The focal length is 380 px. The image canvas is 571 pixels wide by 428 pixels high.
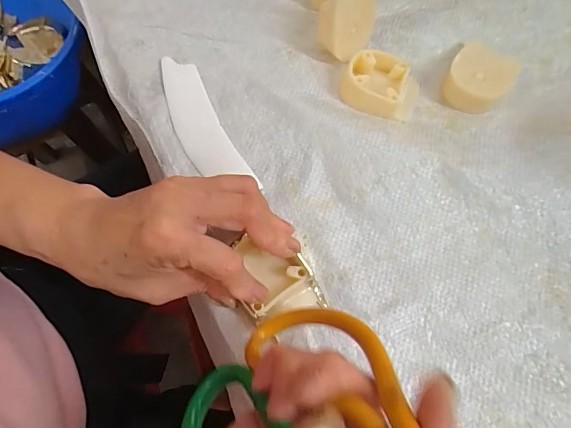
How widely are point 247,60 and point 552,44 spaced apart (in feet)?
0.895

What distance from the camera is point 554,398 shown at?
0.228 m

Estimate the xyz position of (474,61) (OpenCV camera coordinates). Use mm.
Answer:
(153, -124, 306)

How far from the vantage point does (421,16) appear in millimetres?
345

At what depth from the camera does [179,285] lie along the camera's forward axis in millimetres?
222

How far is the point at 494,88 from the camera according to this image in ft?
0.970

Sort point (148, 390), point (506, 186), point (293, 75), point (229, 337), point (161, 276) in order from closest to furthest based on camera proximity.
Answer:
point (161, 276) < point (229, 337) < point (506, 186) < point (293, 75) < point (148, 390)

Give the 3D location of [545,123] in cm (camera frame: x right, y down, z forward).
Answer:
(20.3, -7.1, 29.5)

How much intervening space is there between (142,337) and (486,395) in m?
0.355

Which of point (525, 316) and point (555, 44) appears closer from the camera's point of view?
point (525, 316)

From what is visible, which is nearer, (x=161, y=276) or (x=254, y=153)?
(x=161, y=276)

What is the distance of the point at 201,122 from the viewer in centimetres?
29.7

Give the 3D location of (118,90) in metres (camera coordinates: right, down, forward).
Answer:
(-0.143, -0.106, 0.324)

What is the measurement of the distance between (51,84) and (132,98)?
0.186 m

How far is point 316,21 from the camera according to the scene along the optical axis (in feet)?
1.084

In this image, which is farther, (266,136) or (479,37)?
(479,37)

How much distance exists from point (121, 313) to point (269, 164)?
28.3cm

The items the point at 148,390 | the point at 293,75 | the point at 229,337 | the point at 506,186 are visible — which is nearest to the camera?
the point at 229,337

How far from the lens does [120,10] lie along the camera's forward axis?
333 mm

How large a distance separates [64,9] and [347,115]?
695 millimetres

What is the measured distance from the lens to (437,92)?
316mm

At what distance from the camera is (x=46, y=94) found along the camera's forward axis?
1.408 feet

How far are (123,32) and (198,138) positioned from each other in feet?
0.418
